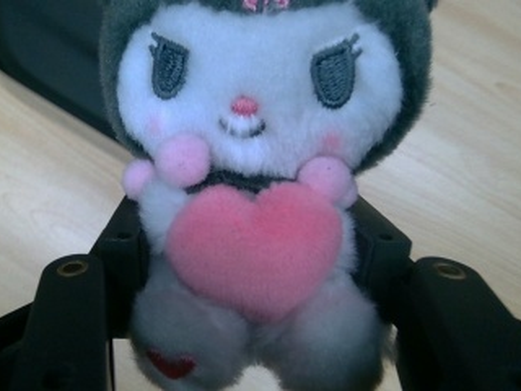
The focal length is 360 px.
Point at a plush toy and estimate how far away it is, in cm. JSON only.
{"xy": [266, 92], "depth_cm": 7.2}
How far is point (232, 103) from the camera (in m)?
0.073
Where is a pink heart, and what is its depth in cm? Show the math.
Location: (254, 248)
Endpoints: (184, 207), (327, 276)
Apparent span = √((327 - 184)² + (276 - 207)²) = 159 px
Real span ≈ 3.3 cm
Distance from the camera = focal length · real span / apparent span = 360 · 3.3 / 159 = 7.5 cm
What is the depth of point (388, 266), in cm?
7.5
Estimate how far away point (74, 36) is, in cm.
30.4
